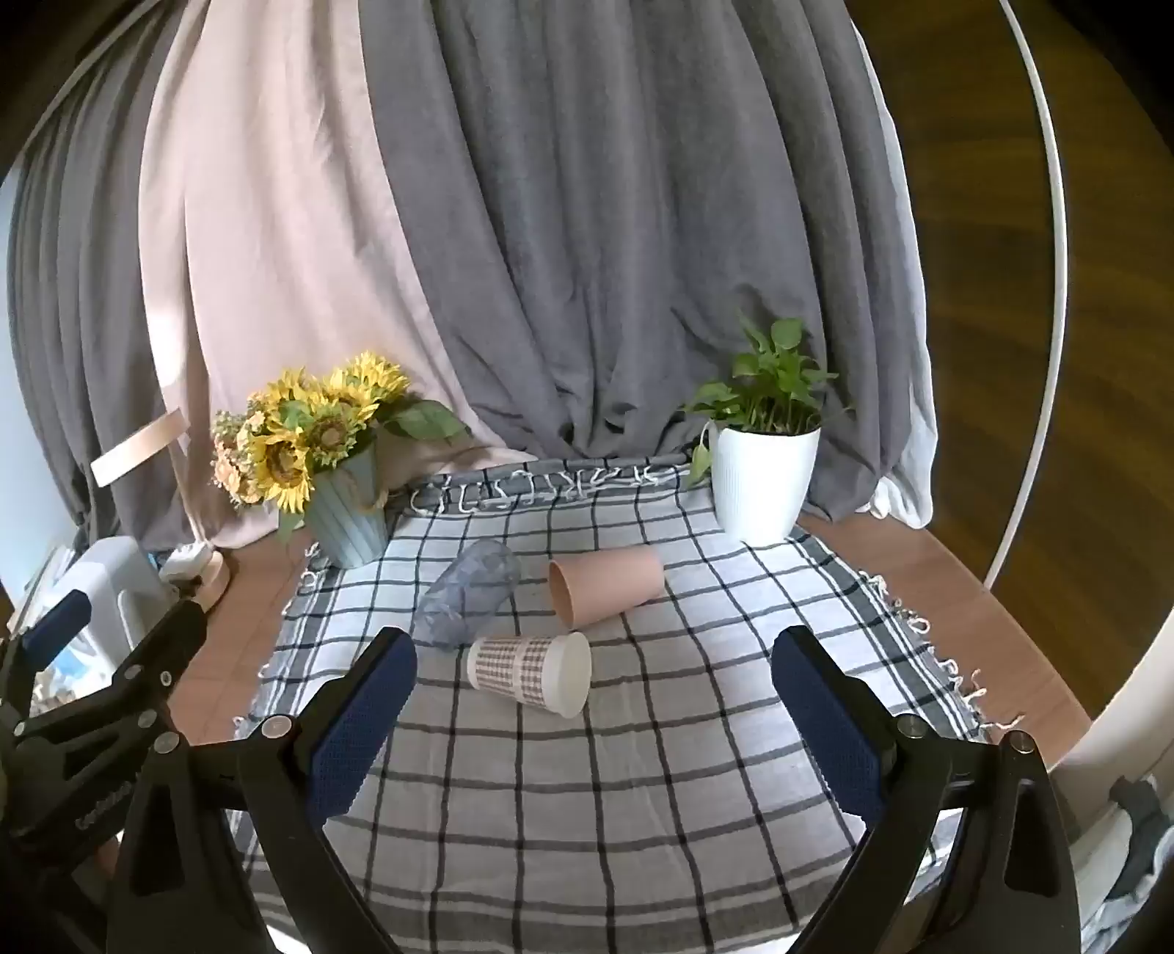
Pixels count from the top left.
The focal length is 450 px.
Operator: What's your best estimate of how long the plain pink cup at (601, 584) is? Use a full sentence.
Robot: Taking its longest dimension, the plain pink cup at (601, 584) measures about 12.1 centimeters.
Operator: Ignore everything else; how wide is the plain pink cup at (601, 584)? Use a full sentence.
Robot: The estimated width of the plain pink cup at (601, 584) is 6.6 centimeters.
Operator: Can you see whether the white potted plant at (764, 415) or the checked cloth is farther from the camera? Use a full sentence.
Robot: Of the pair the white potted plant at (764, 415) and the checked cloth, the one farther out is the white potted plant.
